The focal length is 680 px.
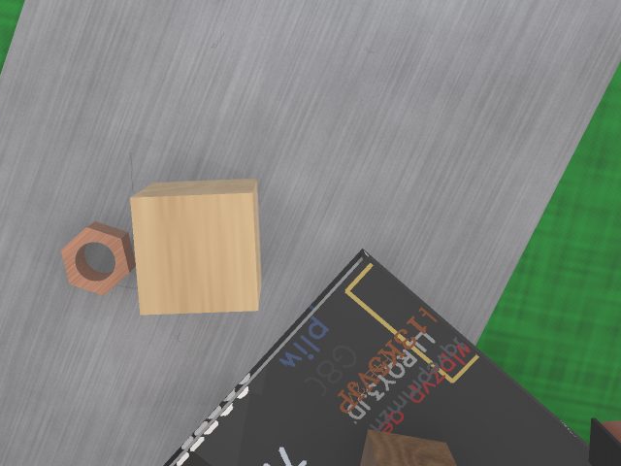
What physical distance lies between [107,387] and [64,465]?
4.4cm

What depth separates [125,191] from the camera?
0.286 meters

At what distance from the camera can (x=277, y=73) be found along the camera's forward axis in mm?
279

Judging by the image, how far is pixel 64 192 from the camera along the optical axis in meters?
0.285

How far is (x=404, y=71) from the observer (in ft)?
0.920

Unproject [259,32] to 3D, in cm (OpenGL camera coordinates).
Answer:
(-2.1, 8.1, -27.5)

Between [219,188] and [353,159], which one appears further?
[353,159]

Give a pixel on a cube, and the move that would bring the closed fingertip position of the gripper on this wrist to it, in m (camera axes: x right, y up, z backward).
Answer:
(197, 247), offset (-0.035, 0.027, -0.144)

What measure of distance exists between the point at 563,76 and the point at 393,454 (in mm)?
168

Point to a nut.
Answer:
(84, 271)

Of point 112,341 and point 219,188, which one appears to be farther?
point 112,341

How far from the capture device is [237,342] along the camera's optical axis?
30.1cm

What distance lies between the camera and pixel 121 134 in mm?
281

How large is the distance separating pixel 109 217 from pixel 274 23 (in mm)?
106

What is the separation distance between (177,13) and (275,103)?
5.3 centimetres

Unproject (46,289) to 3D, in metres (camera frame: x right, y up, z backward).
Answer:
(-0.116, -0.025, -0.293)

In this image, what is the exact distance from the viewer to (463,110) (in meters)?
0.285

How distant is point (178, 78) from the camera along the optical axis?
277 mm
